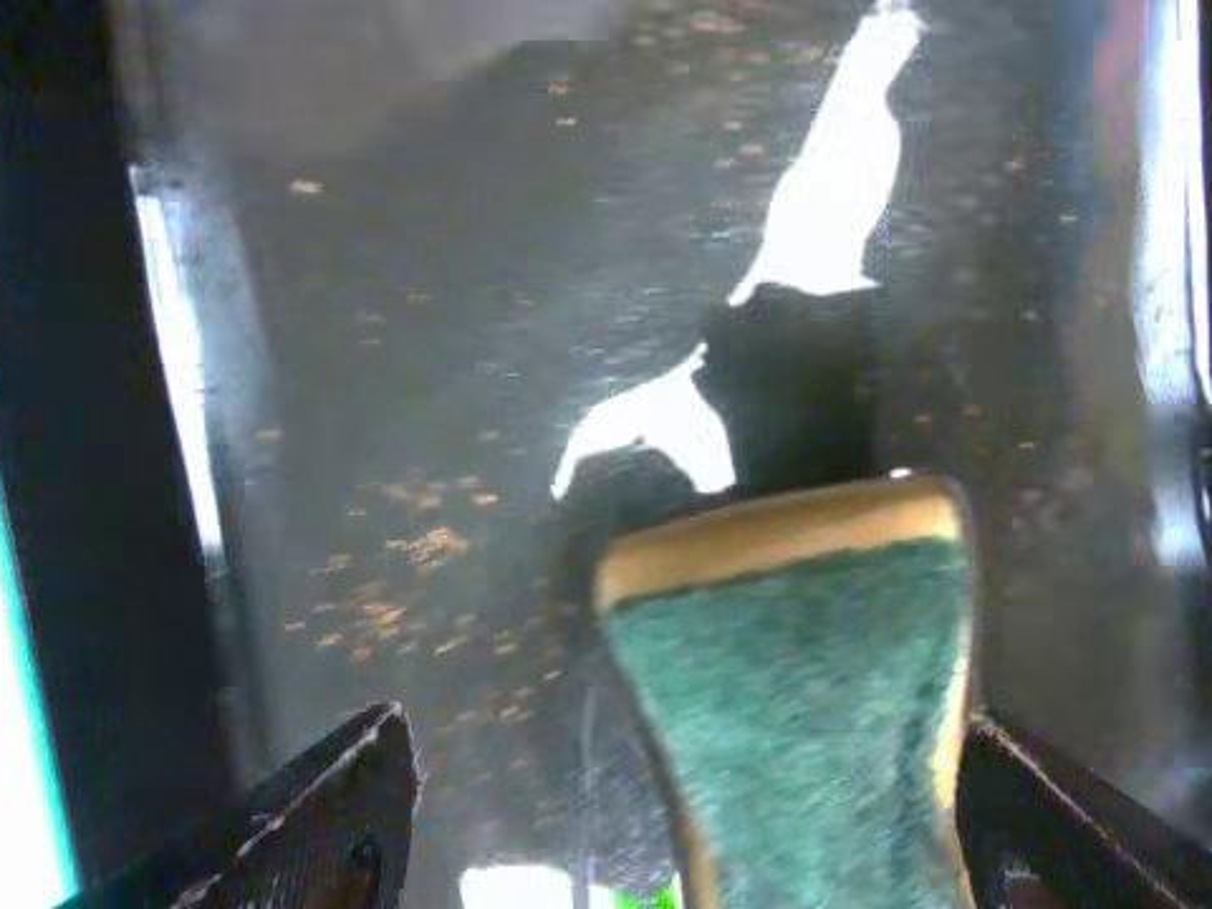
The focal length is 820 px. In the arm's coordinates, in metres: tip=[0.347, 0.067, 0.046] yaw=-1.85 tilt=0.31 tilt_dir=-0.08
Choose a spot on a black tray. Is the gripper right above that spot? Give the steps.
Black tray: at (387, 301)
Where the gripper would land: (700, 620)
Gap right in the picture ≈ -0.054 m
Gap up in the picture ≈ 0.054 m
Picture right, in the arm's axes = (cos(yaw), sin(yaw)) = (cos(-1.85), sin(-1.85)) = (-0.276, -0.961)
Picture up, in the arm's axes = (-sin(yaw), cos(yaw)) = (0.961, -0.276)
Move = gap right · picture right + gap up · picture up = -0.054 · (-0.276, -0.961) + 0.054 · (0.961, -0.276) = (0.067, 0.037) m
Target = tip + move = (0.347, 0.067) + (0.067, 0.037) = (0.414, 0.104) m
Length of the move = √(0.067² + 0.037²) = 0.077 m
Lined up (within 0.02 m)? 0.077 ≥ 0.02, so no
